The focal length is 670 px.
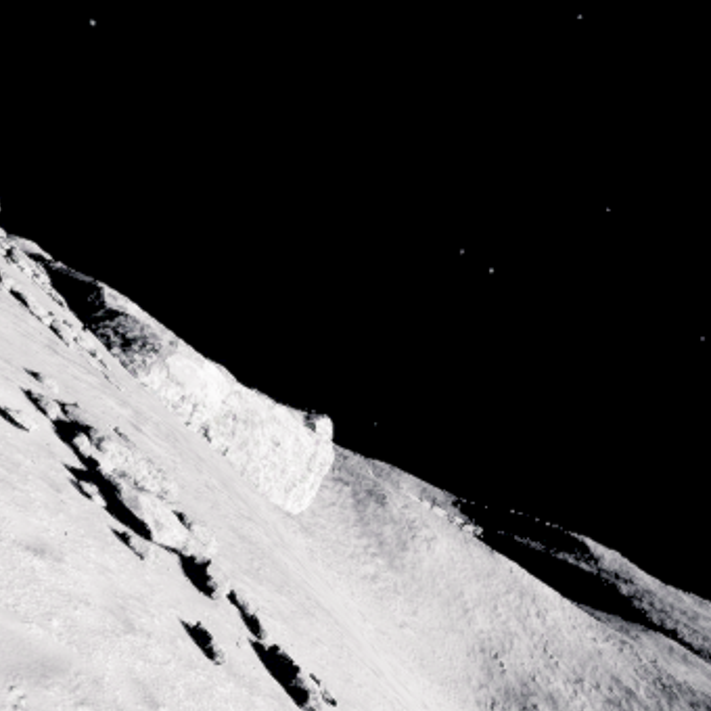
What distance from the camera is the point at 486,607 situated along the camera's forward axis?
63.4 m

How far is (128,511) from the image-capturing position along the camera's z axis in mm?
10485

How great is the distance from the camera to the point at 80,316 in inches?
1553

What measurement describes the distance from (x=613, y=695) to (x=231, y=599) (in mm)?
62680

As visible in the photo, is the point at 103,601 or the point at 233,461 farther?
the point at 233,461

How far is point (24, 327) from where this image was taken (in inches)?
799

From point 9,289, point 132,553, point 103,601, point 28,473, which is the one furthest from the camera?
point 9,289

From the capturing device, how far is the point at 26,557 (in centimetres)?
677

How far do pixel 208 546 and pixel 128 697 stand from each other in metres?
8.05

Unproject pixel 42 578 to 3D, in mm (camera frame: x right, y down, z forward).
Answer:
(-2969, 2196, 6640)

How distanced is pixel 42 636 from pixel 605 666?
250ft

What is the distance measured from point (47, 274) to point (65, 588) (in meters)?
38.4

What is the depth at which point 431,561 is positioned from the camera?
6460 centimetres

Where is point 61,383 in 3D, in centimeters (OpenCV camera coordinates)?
(-689, 82, 1688)

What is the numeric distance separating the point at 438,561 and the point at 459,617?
9010 millimetres

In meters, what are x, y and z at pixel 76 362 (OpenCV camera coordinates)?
(-8.75, 0.43, 22.62)

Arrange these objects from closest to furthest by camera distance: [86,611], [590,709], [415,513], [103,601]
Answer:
[86,611] → [103,601] → [590,709] → [415,513]

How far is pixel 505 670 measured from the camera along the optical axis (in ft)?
173

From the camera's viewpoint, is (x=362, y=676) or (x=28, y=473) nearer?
(x=28, y=473)

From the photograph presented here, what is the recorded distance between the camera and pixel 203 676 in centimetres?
782

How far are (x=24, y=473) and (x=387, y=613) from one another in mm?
42797

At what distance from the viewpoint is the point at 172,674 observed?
7105mm

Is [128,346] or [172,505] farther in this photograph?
[128,346]
